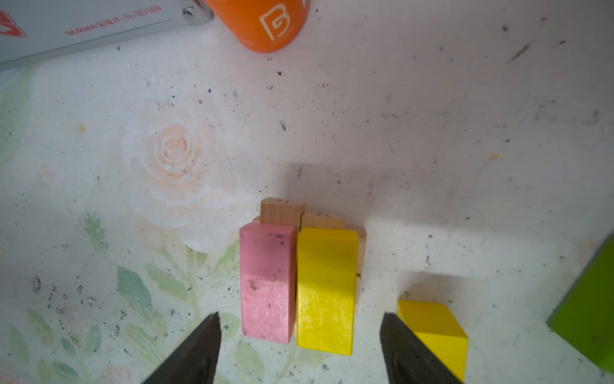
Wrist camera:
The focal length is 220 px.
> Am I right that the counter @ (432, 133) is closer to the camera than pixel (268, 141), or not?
Yep
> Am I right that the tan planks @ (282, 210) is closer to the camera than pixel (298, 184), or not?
Yep
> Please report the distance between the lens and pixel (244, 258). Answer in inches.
4.6 inches
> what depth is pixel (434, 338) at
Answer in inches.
4.6 inches
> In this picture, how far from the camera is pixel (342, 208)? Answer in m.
0.145 meters
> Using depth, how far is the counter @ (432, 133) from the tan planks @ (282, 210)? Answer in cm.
9.9 centimeters
